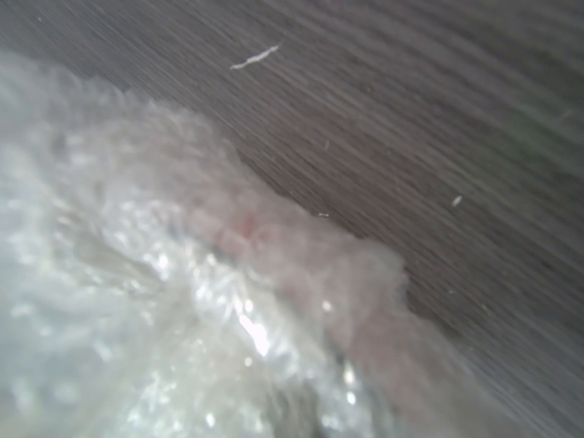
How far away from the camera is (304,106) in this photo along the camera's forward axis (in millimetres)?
86

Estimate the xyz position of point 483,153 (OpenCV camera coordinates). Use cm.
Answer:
(5.0, -1.6, 6.5)

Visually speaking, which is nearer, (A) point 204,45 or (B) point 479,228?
(B) point 479,228

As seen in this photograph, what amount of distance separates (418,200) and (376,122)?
1.02 inches

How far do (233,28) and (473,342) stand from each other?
5.20 inches

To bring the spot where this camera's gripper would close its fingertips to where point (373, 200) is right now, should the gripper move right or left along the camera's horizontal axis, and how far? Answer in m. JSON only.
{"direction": "right", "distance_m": 0.027}

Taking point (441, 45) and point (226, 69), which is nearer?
point (441, 45)

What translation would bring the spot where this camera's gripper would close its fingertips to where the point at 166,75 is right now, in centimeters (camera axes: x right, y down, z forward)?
(-5.9, -11.3, 2.0)

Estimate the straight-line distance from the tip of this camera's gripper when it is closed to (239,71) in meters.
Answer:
0.11

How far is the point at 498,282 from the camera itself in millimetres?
71

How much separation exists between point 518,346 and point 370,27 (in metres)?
0.10

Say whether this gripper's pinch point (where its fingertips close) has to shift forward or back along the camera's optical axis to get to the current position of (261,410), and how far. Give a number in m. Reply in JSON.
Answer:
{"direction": "back", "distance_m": 0.027}

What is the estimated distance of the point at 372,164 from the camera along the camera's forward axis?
0.263 feet

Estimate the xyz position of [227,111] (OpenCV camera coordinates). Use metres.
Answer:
(-0.027, -0.042, 0.103)

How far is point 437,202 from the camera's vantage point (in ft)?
0.24

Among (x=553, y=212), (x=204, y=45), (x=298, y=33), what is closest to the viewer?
(x=553, y=212)

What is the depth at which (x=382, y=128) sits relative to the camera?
7.6cm

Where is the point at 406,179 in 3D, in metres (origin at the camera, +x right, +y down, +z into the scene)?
(0.035, -0.012, 0.076)

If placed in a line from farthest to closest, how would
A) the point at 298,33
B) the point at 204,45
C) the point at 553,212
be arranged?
the point at 204,45, the point at 298,33, the point at 553,212

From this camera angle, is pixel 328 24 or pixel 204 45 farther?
pixel 204 45

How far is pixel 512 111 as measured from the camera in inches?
2.35

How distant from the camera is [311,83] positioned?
0.272 feet

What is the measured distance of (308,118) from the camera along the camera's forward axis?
87 mm

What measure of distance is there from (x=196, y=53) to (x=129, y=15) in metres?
0.05

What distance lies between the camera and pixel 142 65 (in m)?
0.12

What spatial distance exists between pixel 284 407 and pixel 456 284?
0.204 ft
